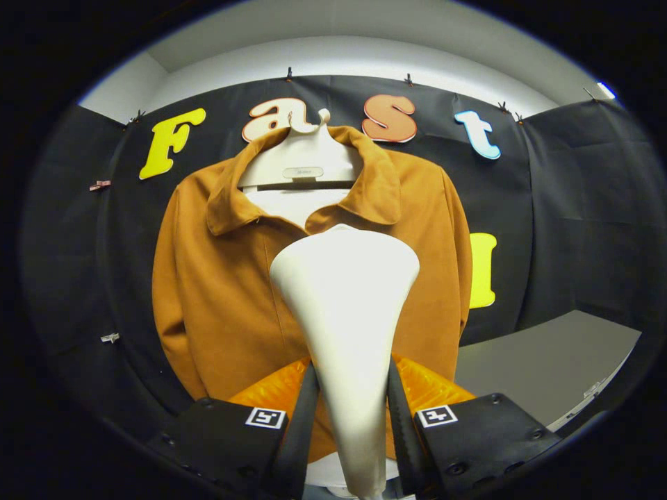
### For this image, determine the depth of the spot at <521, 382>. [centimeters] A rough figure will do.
roughly 18 cm

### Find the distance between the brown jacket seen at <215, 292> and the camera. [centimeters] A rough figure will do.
roughly 21 cm

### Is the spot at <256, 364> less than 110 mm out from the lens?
no

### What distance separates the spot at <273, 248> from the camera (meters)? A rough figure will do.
roughly 0.22 m

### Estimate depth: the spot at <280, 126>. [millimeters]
roughly 593 mm

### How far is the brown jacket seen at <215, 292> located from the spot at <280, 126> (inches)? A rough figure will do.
roughly 24 in

